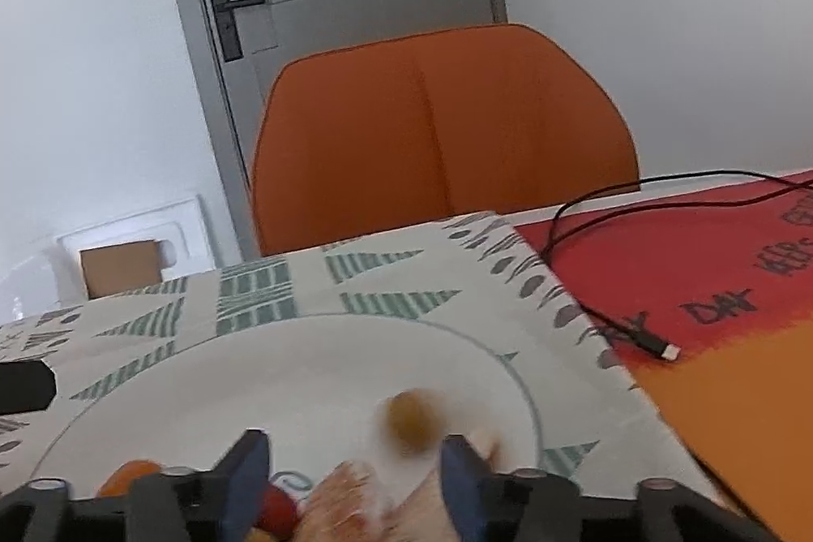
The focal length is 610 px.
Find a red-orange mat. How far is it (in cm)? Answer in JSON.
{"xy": [779, 333], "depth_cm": 27.7}
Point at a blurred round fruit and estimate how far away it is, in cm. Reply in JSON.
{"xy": [409, 419], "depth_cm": 25.2}
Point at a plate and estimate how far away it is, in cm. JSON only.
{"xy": [254, 372], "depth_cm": 29.6}
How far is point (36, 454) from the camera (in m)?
0.302
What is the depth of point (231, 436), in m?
0.279
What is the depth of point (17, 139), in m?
1.533
